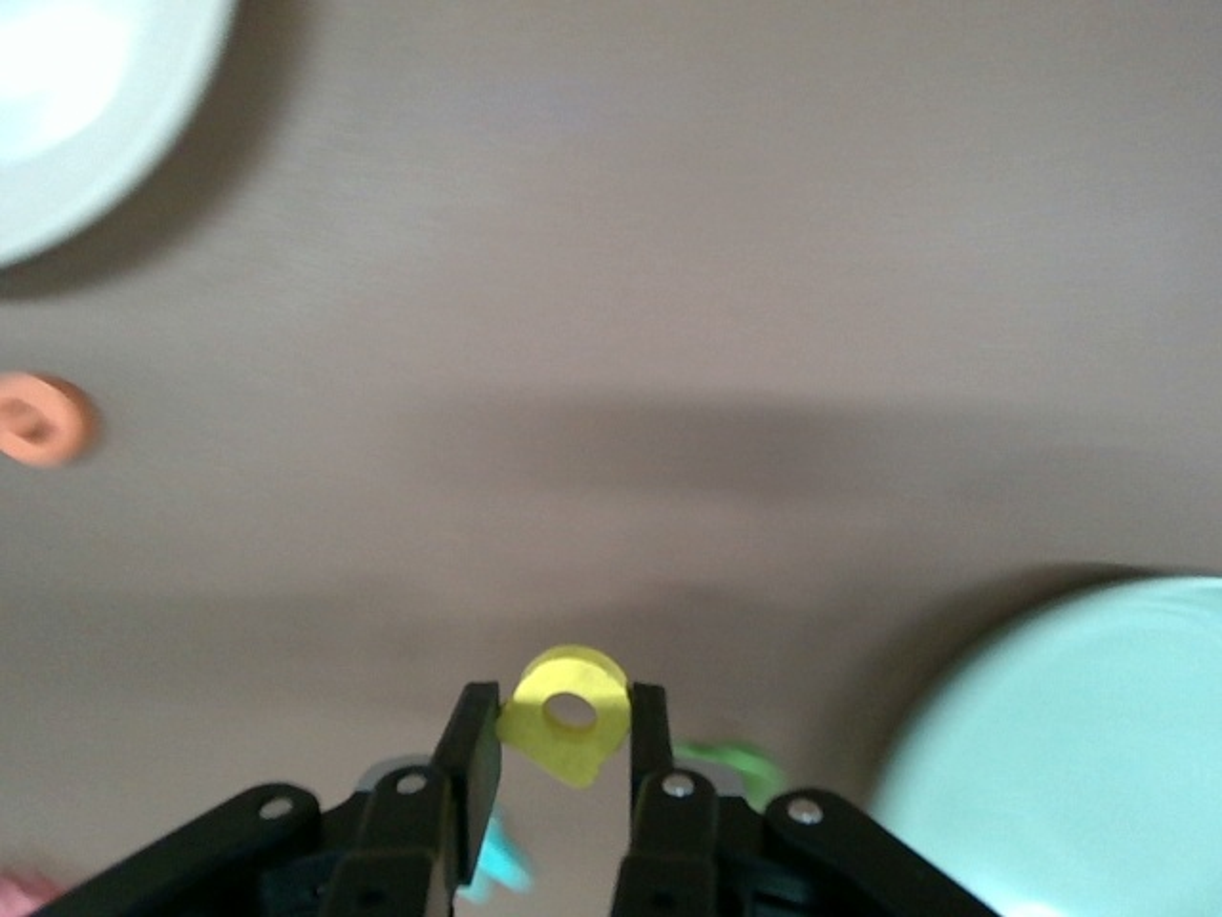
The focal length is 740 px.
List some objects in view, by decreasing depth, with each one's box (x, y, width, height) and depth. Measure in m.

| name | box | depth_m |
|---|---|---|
| mint green plate | [873, 577, 349, 340] | 0.268 |
| cyan plastic toy | [674, 741, 111, 69] | 0.259 |
| cyan plastic toy | [458, 812, 75, 92] | 0.258 |
| pink object | [0, 373, 97, 95] | 0.216 |
| white plate | [0, 0, 237, 267] | 0.196 |

